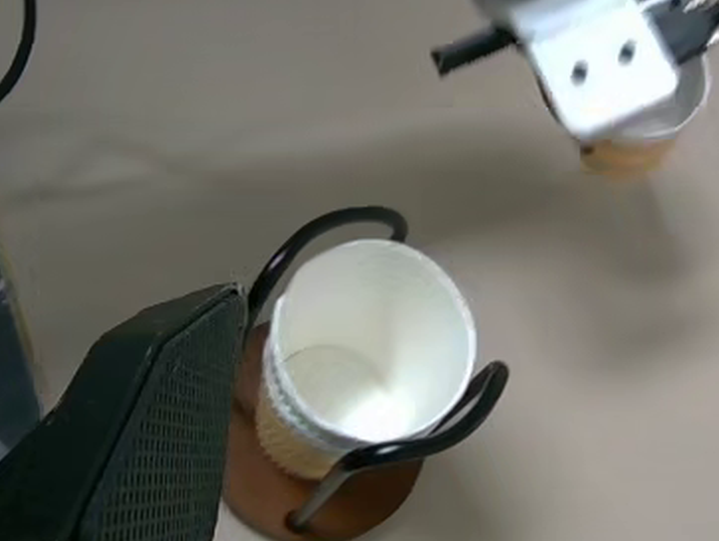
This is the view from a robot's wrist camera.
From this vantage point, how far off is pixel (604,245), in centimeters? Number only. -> 45.4
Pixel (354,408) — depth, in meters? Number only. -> 0.363
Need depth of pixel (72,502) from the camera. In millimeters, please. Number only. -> 63
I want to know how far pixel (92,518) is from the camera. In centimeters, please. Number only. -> 6.3
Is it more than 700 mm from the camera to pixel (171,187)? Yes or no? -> No.
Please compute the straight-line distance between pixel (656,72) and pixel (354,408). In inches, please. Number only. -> 7.6
